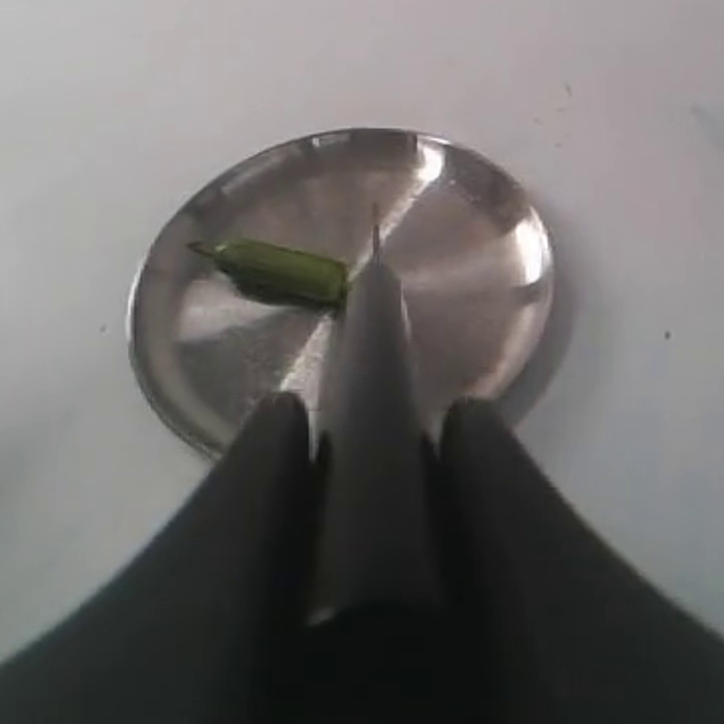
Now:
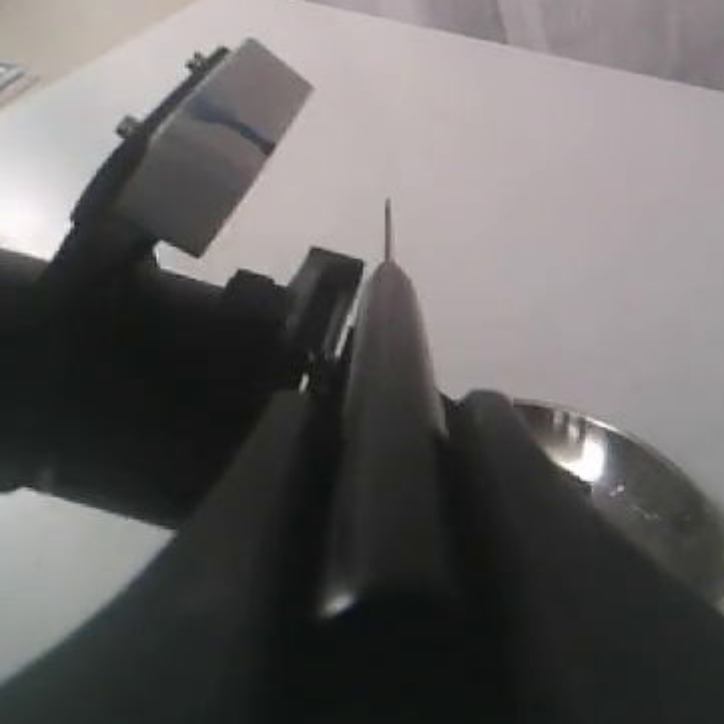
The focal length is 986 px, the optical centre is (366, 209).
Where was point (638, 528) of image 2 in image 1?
[466, 205]
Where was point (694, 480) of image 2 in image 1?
[502, 173]
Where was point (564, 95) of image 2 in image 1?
out of view
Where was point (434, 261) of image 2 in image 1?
[287, 33]
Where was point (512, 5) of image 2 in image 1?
out of view
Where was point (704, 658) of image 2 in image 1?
on the gripper
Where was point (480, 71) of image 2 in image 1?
out of view
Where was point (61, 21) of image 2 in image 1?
out of view
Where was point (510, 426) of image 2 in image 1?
on the gripper
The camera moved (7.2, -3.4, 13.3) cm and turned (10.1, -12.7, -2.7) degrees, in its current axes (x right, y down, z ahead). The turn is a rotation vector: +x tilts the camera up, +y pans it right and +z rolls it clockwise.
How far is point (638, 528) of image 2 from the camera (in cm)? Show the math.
In image 1: (466, 205)
Lens distortion: small
Corrected for the turn = (466, 205) rotated by (-10.1, 12.7, 2.7) degrees = (696, 396)
Disparity in y = 396 - 528 = -132 px
Pixels from centre = 396 - 209 = 187 px
Depth = (focal length * move down - pixels from centre * move ahead) / disparity = (986 * (-3.4) - 187 * 13.3) / (-132) = (-3352.4 - 2487.1) / (-132) = -5839.5 / (-132) = 44.2 cm
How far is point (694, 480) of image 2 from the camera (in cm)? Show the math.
In image 1: (502, 173)
Lens distortion: small
Corrected for the turn = (502, 173) rotated by (-10.1, 12.7, 2.7) degrees = (736, 364)
Disparity in y = 364 - 480 = -116 px
Pixels from centre = 364 - 209 = 155 px
Depth = (focal length * move down - pixels from centre * move ahead) / disparity = (986 * (-3.4) - 155 * 13.3) / (-116) = (-3352.4 - 2061.5) / (-116) = -5413.9 / (-116) = 46.7 cm
